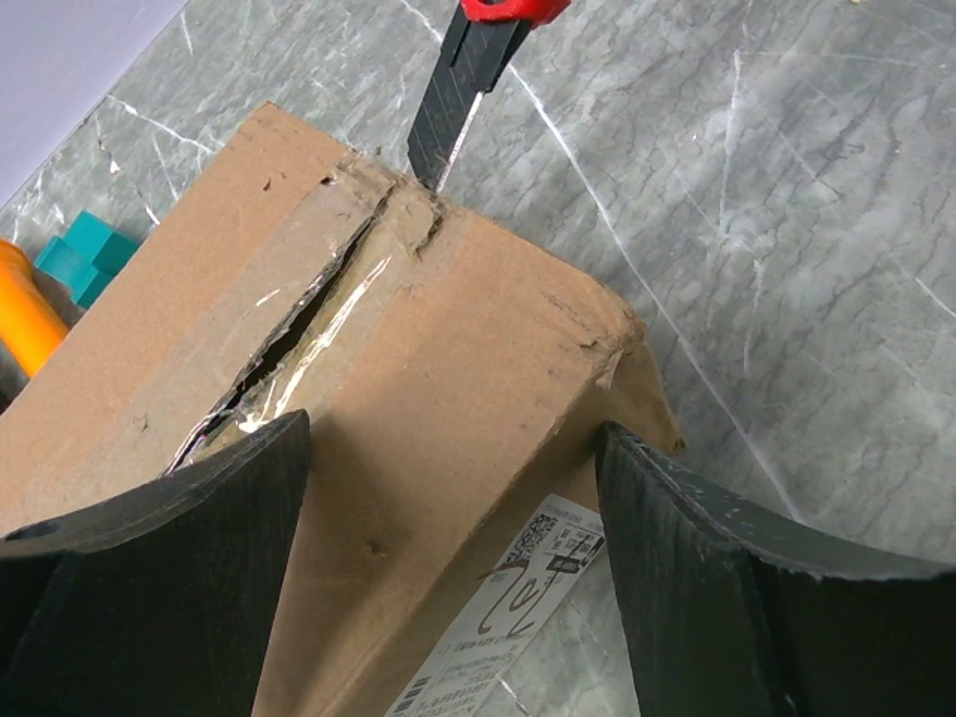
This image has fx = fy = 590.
From the end effector fingertips to the knife it is 9.8 cm.
From the end effector fingertips to the box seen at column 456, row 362 it is 1.9 cm.
